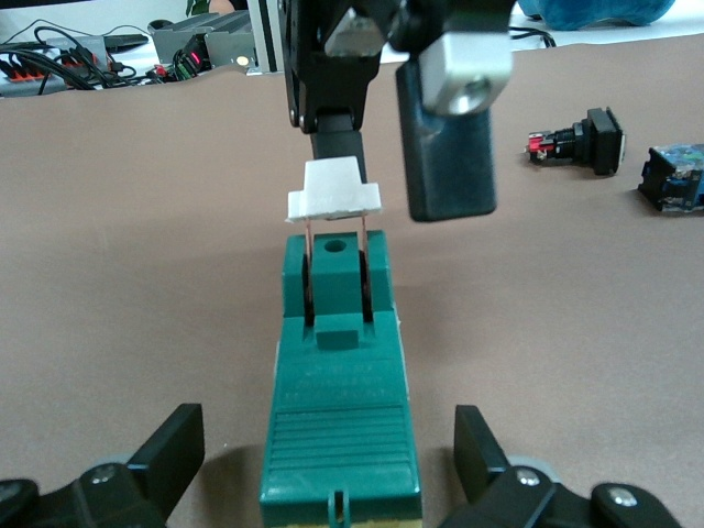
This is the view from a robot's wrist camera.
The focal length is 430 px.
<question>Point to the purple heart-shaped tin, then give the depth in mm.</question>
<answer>There isn't a purple heart-shaped tin in this view.</answer>
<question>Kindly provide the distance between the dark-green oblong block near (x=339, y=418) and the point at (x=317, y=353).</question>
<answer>It comes to 27 millimeters.</answer>
